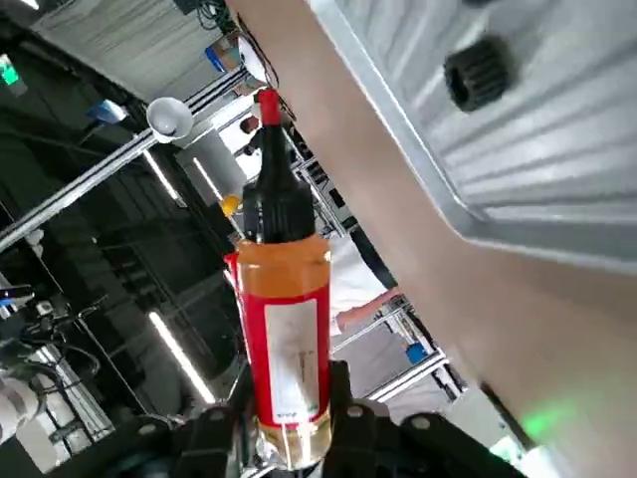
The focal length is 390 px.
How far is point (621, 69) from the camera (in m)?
0.088
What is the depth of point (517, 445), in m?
0.585
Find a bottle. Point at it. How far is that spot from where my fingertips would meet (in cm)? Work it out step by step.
Where the fingertips would meet: at (298, 375), depth ≈ 15.6 cm
Bottle: at (282, 258), depth ≈ 11.2 cm
Ahead = object depth − fingertip depth = 11.2 − 15.6 = -4.4 cm
Right of the fingertips ≈ -0.2 cm
Down from the fingertips ≈ -4.9 cm
Straight-line distance = √(ahead² + right² + down²) = √((-4.4)² + (-0.2)² + (-4.9)²) = 6.6 cm
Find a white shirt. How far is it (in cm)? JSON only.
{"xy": [354, 286], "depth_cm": 198.9}
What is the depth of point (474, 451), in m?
0.089
